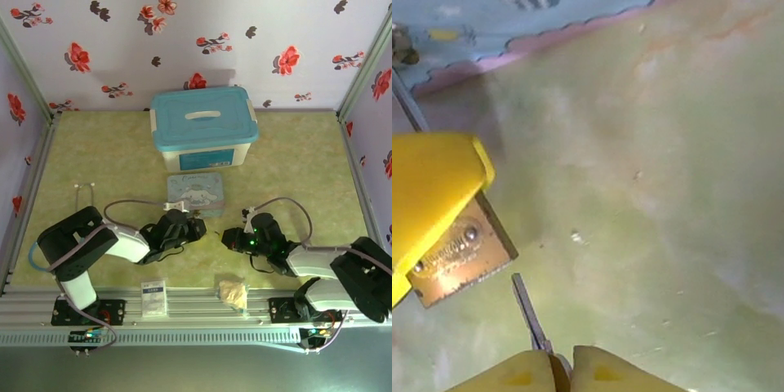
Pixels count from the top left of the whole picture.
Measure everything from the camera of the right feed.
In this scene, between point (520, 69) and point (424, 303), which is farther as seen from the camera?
point (520, 69)

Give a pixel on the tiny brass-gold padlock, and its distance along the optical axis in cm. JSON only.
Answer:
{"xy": [464, 259], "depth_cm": 13.2}

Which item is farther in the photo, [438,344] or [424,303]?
[438,344]

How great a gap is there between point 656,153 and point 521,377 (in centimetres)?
6.0

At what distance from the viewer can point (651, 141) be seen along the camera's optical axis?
11.9 centimetres

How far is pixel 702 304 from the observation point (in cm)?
10.8

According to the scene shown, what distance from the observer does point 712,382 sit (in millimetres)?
106

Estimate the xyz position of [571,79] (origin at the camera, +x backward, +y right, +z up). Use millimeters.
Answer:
(-140, -5, 33)

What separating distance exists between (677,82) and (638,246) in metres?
0.04

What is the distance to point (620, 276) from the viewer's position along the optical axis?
12.5cm

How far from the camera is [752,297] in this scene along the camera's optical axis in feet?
0.33

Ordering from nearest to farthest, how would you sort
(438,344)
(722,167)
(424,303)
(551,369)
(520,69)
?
(551,369), (722,167), (424,303), (520,69), (438,344)

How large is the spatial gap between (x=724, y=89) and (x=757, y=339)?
0.05 meters

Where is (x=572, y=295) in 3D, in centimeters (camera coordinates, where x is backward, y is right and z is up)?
(-13.7, -0.4, -2.7)

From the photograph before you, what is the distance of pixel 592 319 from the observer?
0.431 ft

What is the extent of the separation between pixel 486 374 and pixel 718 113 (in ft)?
0.22

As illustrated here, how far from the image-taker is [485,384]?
77mm

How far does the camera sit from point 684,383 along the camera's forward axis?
111 millimetres
